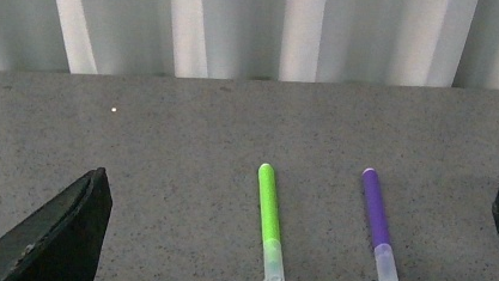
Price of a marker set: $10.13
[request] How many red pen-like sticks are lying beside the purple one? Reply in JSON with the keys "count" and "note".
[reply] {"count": 0, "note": "The stick beside the purple one is green, not red."}
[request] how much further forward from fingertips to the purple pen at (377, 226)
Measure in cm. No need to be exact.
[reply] 24 cm.
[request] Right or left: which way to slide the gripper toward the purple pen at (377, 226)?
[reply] Right.
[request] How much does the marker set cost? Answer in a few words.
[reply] $10.13
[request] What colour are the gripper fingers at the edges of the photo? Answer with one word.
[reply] Black
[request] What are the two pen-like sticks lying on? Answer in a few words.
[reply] A speckled grey surface
